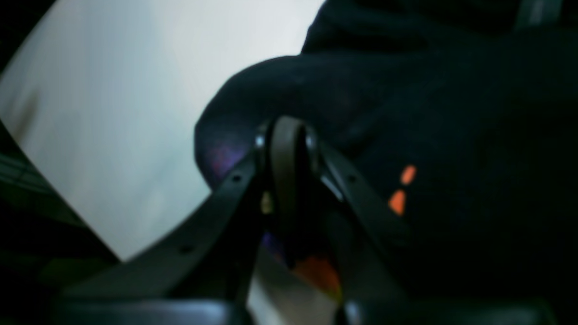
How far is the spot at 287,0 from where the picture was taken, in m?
0.231 meters

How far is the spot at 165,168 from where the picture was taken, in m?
0.210 meters

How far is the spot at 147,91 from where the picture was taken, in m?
0.253 meters

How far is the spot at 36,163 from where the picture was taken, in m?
0.277 meters

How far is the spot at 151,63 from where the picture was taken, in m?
0.267 meters

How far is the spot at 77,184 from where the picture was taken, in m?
0.242 meters

